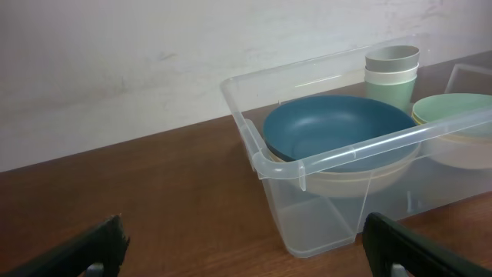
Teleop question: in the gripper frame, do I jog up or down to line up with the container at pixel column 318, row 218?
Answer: down
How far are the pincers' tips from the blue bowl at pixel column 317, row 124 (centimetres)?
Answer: 35.0 cm
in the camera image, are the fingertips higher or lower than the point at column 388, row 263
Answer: higher
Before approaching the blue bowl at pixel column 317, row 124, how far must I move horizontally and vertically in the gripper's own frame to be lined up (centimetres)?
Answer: 11.9 cm to the right, then 9.0 cm down
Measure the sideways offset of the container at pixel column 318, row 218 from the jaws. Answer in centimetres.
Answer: 6.9 cm to the right
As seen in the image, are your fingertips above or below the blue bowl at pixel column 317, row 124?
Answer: below
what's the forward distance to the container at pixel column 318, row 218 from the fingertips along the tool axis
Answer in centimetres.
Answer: 10.7 cm
